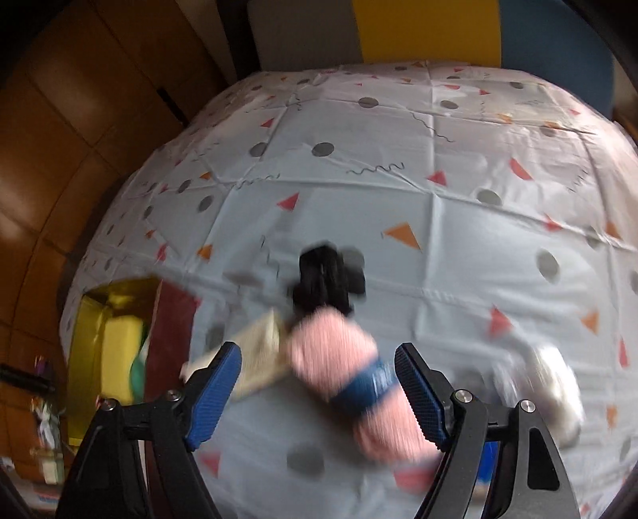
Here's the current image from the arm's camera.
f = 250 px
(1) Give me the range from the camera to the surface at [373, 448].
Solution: About 12.8 cm from the camera.
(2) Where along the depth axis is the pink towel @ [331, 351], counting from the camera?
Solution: About 14.7 cm from the camera.
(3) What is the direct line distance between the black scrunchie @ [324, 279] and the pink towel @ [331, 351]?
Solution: About 4.6 cm apart.
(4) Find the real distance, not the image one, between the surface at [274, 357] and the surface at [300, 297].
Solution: Estimated: 4.6 cm.
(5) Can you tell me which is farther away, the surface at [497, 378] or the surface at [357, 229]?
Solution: The surface at [357, 229] is deeper.
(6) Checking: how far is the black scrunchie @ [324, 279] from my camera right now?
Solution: I'd say 15.8 cm.
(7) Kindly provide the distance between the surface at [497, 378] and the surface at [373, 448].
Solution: ~10.5 cm
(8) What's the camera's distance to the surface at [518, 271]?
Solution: The depth is 16.4 cm.
